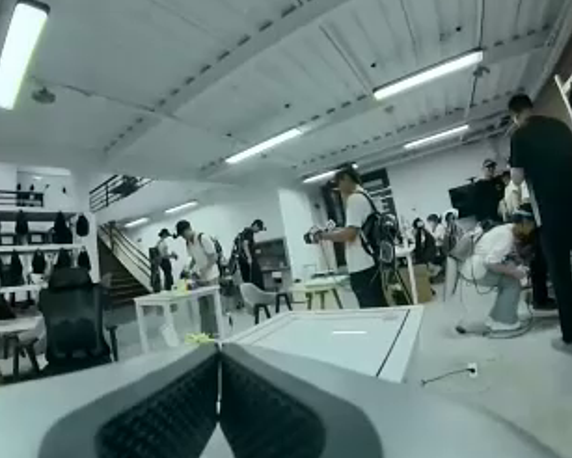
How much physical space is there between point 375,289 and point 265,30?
2.339 meters

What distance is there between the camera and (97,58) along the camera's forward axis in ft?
6.055

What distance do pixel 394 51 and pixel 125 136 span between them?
138.73 inches

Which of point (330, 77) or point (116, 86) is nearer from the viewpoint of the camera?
point (116, 86)

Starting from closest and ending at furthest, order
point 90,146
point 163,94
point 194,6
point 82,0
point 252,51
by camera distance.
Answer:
point 82,0 < point 194,6 < point 252,51 < point 163,94 < point 90,146

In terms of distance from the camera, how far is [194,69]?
2.435m

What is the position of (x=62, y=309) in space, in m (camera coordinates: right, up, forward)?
(-1.660, -0.666, 1.690)

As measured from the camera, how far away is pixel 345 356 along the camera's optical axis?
717 mm

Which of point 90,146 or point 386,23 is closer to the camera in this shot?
point 386,23

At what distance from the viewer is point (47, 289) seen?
1659mm

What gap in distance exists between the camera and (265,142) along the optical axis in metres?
3.677

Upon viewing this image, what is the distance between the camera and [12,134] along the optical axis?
236.7 cm

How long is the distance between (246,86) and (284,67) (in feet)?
1.616

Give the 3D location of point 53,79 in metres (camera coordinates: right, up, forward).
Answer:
(-2.128, 1.418, 1.842)

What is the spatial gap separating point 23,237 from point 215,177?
10.303 feet

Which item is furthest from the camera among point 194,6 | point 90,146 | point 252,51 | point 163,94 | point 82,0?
point 90,146

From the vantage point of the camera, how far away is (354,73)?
3.122 meters

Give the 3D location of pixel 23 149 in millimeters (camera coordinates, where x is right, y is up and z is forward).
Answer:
(-3461, 1035, 2641)

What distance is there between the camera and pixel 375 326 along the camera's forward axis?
909 millimetres

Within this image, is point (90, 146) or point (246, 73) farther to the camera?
point (90, 146)

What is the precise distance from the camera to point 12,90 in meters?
1.352

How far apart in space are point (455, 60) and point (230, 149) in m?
3.580

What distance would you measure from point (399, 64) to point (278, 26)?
1.839 meters
